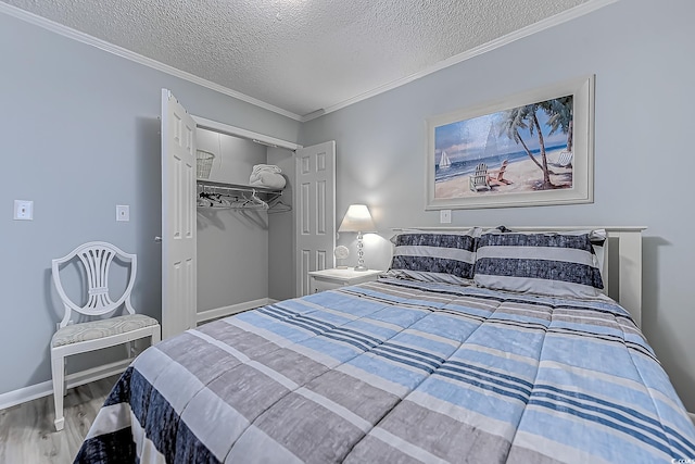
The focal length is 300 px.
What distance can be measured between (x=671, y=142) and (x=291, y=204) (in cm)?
349

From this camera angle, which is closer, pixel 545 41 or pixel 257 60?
pixel 545 41

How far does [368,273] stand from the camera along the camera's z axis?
115 inches

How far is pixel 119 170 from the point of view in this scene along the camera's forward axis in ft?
7.96

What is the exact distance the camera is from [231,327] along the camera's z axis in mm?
1170

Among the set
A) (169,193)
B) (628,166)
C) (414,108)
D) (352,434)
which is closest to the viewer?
(352,434)

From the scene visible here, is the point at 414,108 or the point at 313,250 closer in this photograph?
the point at 414,108

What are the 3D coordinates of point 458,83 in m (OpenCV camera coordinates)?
(0.95, -1.27, 2.54)

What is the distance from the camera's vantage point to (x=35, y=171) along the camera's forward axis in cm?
203

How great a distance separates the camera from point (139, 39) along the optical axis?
2.28m

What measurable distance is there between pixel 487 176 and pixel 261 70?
2.20 metres

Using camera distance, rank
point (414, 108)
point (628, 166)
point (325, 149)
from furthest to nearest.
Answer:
point (325, 149) > point (414, 108) > point (628, 166)

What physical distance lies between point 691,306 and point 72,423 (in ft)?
11.9

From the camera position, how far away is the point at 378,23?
2.11 metres

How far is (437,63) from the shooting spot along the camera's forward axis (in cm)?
262

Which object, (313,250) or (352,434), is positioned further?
(313,250)

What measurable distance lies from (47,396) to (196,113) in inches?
98.4

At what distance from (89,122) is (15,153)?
495 millimetres

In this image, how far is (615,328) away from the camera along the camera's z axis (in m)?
1.16

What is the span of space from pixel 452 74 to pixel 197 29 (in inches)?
80.5

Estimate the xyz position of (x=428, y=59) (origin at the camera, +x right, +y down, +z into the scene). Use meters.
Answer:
(0.69, -1.48, 2.55)

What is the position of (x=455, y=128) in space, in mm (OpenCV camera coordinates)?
(920, -879, 2539)

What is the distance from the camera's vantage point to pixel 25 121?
2.00 m
